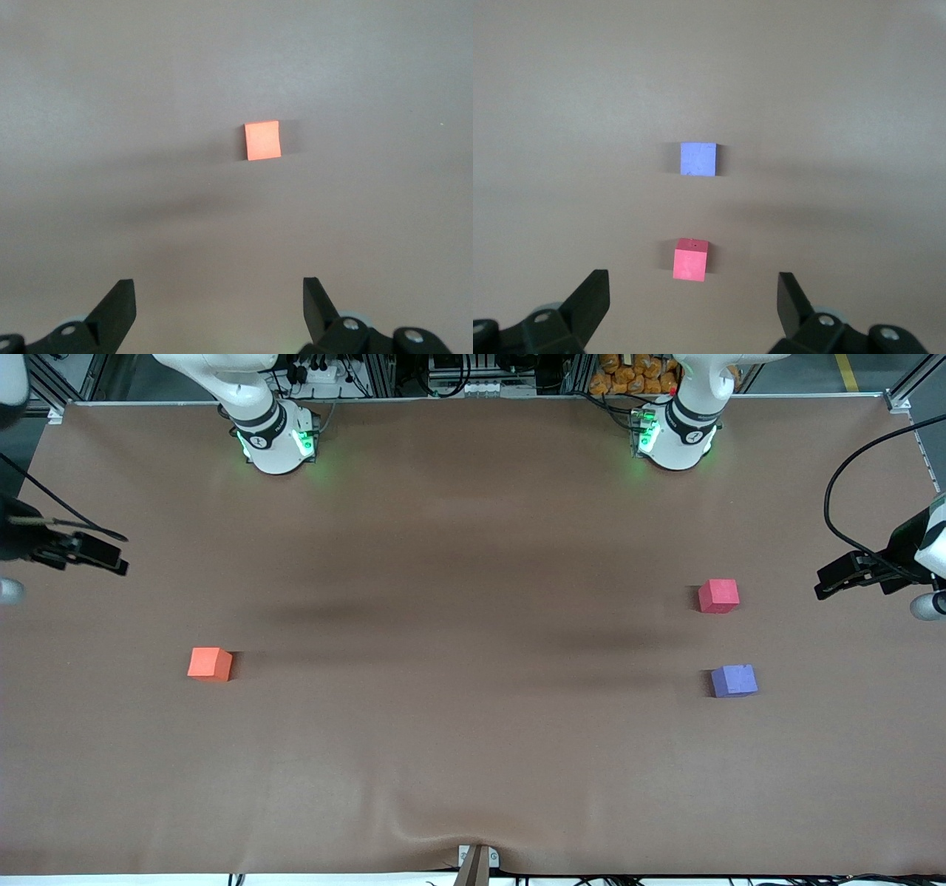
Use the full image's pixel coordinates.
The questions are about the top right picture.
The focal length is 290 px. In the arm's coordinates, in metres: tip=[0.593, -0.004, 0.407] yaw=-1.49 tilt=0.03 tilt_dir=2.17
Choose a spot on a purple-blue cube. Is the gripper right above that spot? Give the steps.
Purple-blue cube: pixel (698, 158)
Spot straight below the gripper: (712, 190)
Error right in the image ≈ -0.020 m
Error up in the image ≈ 0.066 m
Image right, in the arm's axes = (cos(yaw), sin(yaw)) = (cos(-1.49), sin(-1.49)) = (0.081, -0.997)
Image up, in the arm's axes = (-sin(yaw), cos(yaw)) = (0.997, 0.081)
Move = error right · image right + error up · image up = -0.020 · (0.081, -0.997) + 0.066 · (0.997, 0.081) = (0.064, 0.025) m
Target = tip + move = (0.593, -0.004) + (0.064, 0.025) = (0.657, 0.021) m
Distance to move = √(0.064² + 0.025²) = 0.069 m
Lined up (within 0.02 m)? 0.069 ≥ 0.02, so no
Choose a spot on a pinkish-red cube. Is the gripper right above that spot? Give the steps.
Pinkish-red cube: pixel (691, 261)
Spot straight below the gripper: (712, 190)
Error right in the image ≈ -0.039 m
Error up in the image ≈ -0.126 m
Image right, in the arm's axes = (cos(yaw), sin(yaw)) = (cos(-1.49), sin(-1.49)) = (0.081, -0.997)
Image up, in the arm's axes = (-sin(yaw), cos(yaw)) = (0.997, 0.081)
Move = error right · image right + error up · image up = -0.039 · (0.081, -0.997) + (-0.126) · (0.997, 0.081) = (-0.129, 0.029) m
Target = tip + move = (0.593, -0.004) + (-0.129, 0.029) = (0.464, 0.025) m
Distance to move = √((-0.129)² + 0.029²) = 0.132 m
Lined up (within 0.02 m)? 0.132 ≥ 0.02, so no
